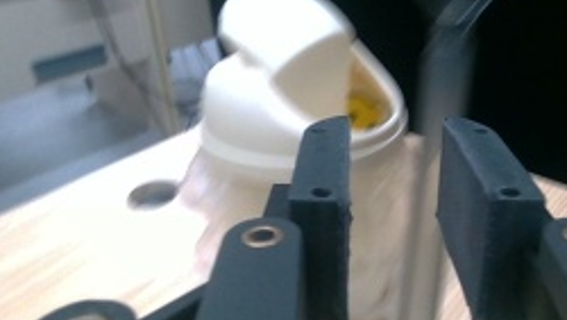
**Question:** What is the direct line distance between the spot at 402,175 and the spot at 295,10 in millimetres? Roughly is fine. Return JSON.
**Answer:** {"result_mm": 126}

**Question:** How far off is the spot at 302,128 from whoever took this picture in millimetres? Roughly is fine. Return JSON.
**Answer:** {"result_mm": 264}

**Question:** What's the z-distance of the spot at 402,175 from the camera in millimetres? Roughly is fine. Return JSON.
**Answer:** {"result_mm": 319}

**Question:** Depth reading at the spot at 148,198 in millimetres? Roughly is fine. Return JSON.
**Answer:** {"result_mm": 503}

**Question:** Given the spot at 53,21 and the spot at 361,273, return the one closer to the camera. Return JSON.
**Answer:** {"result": "spot at 361,273"}

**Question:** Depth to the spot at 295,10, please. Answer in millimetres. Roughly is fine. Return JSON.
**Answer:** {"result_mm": 284}

